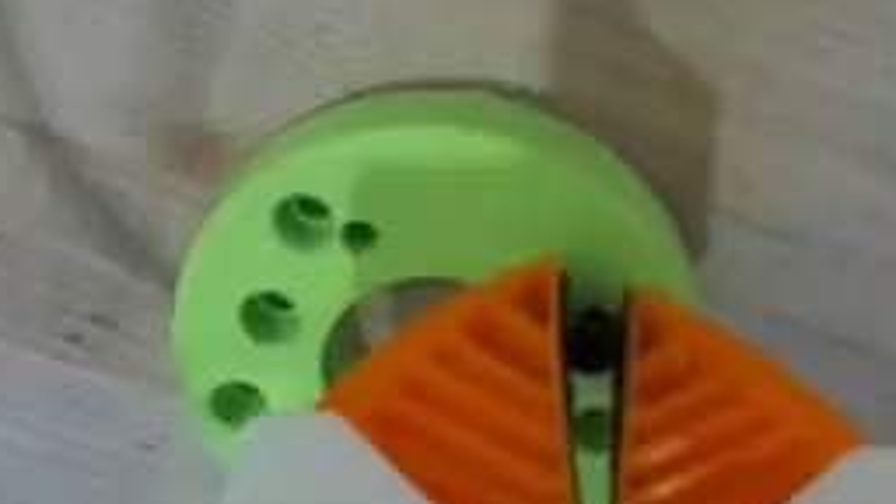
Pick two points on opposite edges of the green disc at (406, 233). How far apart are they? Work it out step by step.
Physical size ~ 7.6 cm
Edge pixels: (175, 306), (627, 165)
Size in pixels = sqrt((627 - 175)**2 + (306 - 165)**2) = 473 px
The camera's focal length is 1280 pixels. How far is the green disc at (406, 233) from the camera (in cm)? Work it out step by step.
Distance = focal length * physical size / size in pixels = 1280 * 7.6 / 473 = 20.6 cm
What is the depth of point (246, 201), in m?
0.20
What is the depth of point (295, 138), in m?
0.20
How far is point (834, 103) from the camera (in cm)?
20.9
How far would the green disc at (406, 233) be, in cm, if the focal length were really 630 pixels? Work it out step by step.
Distance = focal length * physical size / size in pixels = 630 * 7.6 / 473 = 10.1 cm
